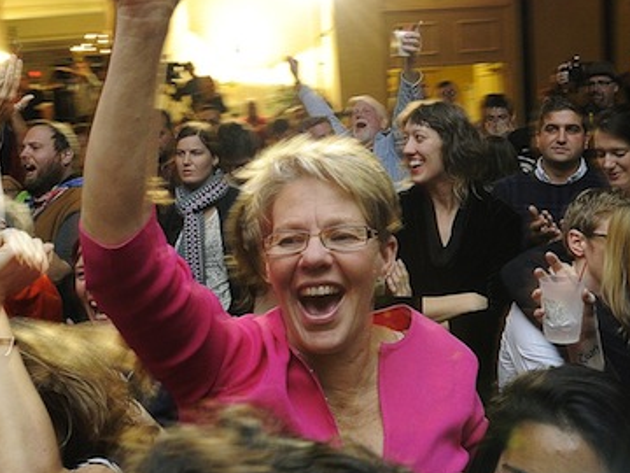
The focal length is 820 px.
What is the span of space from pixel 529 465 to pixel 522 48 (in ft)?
30.9

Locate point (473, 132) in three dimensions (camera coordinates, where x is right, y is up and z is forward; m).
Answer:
(0.60, 0.40, 3.11)

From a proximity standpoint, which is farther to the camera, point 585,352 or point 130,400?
point 585,352

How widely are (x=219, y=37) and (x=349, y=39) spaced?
168cm

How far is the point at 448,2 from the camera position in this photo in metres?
9.79

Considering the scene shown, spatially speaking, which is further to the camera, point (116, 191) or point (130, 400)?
point (130, 400)

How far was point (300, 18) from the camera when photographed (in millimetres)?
10247

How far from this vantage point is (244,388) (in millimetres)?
1179

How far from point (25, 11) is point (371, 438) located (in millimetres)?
10183

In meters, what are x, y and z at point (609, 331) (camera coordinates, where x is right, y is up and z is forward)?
(0.73, -0.23, 2.05)

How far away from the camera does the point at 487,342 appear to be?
294cm

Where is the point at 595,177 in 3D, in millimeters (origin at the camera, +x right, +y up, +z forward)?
(1247, 264, 3645)

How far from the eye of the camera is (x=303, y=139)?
137 centimetres

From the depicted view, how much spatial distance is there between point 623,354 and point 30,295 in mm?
1518

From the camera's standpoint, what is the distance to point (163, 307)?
3.43 ft

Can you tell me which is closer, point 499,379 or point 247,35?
point 499,379

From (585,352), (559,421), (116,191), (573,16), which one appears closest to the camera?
(116,191)

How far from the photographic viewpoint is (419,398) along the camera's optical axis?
4.14ft

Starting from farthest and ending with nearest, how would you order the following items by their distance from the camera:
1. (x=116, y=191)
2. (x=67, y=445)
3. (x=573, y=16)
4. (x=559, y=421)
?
(x=573, y=16)
(x=67, y=445)
(x=559, y=421)
(x=116, y=191)

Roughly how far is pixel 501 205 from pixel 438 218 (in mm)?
261

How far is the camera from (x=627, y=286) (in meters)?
2.00

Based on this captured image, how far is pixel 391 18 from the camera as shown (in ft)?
32.2

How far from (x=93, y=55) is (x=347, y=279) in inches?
341
